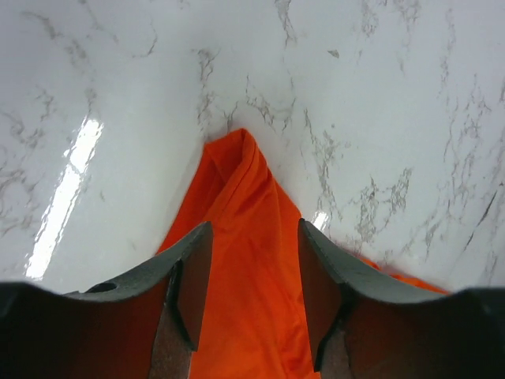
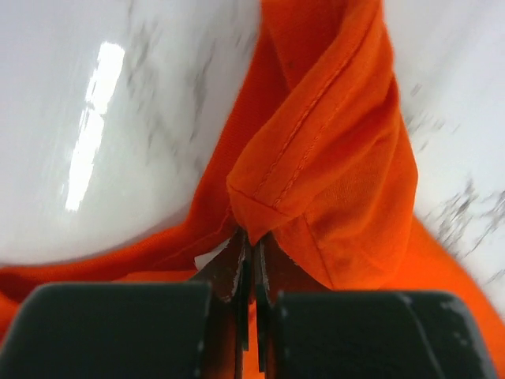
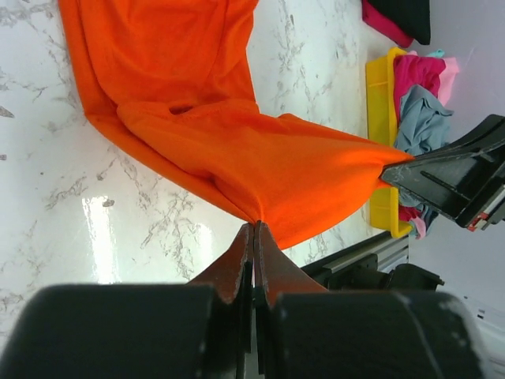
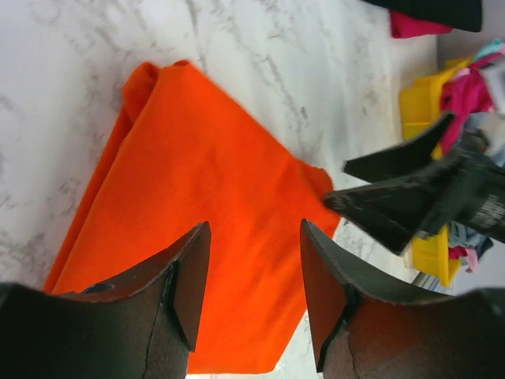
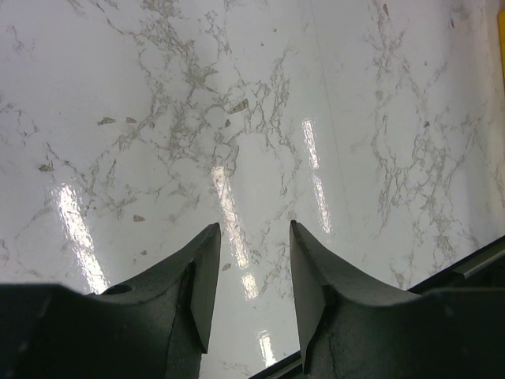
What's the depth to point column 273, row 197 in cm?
34.5 centimeters
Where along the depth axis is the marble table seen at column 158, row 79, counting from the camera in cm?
28.4 centimeters
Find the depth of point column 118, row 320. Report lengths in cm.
4.6 centimeters
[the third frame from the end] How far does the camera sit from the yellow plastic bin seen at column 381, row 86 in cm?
59.5 centimeters
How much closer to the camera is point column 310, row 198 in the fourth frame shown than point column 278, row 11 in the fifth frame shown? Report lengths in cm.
4.5 centimeters
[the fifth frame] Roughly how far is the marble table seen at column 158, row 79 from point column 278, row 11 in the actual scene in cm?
14.9 centimeters
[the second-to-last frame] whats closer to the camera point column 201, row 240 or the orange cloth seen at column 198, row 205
point column 201, row 240
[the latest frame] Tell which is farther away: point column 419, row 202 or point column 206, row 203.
point column 419, row 202
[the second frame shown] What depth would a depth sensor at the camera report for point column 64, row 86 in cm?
10.6 centimeters
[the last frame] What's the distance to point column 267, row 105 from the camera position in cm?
33.1 centimeters
